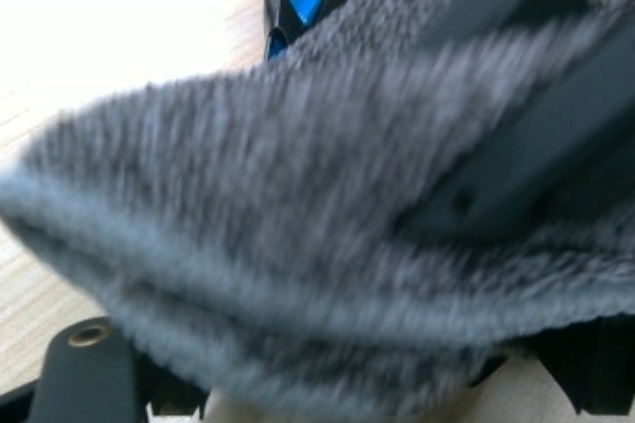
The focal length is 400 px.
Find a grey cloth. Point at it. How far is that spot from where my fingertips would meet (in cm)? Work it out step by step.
Where the fingertips would meet: at (370, 248), depth ≈ 11.4 cm
Grey cloth: at (207, 196), depth ≈ 4.6 cm
Forward = object depth - fingertip depth = 4.6 - 11.4 = -6.8 cm
Right of the fingertips ≈ -2.4 cm
Down from the fingertips ≈ -1.0 cm
Distance = sqrt(forward^2 + right^2 + down^2) = sqrt((-6.8)^2 + (-2.4)^2 + (-1.0)^2) = 7.3 cm
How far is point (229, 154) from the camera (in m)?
0.046
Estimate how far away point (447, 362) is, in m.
0.061
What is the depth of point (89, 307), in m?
0.103
